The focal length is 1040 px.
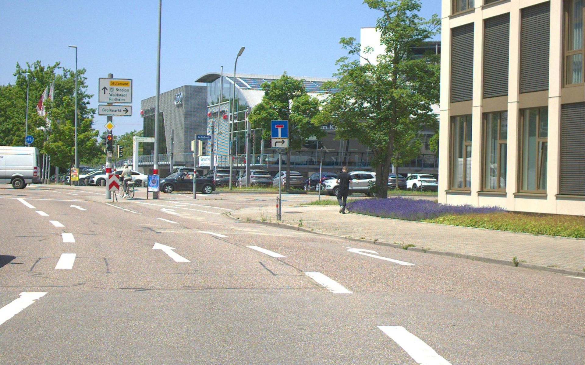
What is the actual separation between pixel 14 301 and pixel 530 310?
561 cm

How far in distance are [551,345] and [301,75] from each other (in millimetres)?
62925

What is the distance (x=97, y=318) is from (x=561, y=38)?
27.8 meters

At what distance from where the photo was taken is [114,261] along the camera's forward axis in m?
16.3

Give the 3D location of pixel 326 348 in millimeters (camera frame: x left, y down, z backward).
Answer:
(-291, 1378, -8506)

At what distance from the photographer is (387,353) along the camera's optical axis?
8.24 m

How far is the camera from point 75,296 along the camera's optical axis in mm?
11560

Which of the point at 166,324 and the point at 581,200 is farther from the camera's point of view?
the point at 581,200

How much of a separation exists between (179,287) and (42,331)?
12.4 feet

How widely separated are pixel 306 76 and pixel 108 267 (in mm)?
56735

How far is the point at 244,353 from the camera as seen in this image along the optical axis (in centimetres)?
816

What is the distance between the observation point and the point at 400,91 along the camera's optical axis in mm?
54181

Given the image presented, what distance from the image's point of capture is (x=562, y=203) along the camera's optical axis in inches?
1364

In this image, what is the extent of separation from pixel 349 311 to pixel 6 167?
5738cm

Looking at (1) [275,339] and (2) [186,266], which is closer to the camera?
(1) [275,339]

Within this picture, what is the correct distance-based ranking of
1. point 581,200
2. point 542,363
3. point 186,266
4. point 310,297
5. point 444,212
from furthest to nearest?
point 444,212 → point 581,200 → point 186,266 → point 310,297 → point 542,363

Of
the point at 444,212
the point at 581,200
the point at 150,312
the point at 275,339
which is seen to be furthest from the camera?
the point at 444,212

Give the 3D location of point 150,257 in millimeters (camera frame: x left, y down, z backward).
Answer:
(2325, 1299, -17390)

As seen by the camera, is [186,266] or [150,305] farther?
[186,266]

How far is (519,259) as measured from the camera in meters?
19.8

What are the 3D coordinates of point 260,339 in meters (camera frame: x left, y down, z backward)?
(0.26, 1.36, -8.88)

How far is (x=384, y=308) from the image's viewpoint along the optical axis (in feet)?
36.7

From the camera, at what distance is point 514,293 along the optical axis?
13351 millimetres
